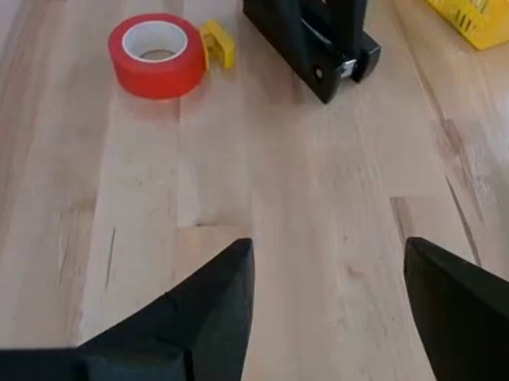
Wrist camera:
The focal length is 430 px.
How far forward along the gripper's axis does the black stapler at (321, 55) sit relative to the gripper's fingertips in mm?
216 millimetres or so.
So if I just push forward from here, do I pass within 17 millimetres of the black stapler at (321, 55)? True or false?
False
